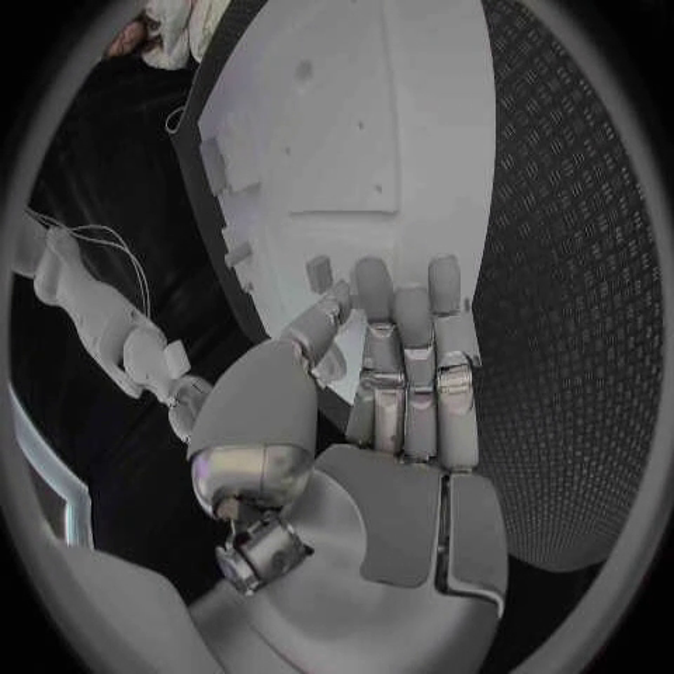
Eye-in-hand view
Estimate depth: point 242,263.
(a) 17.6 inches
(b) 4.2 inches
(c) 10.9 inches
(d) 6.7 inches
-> (c)
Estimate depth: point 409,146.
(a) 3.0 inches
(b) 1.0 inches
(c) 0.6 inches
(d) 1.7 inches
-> (a)
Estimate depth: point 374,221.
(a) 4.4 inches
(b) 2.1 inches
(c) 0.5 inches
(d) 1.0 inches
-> (a)
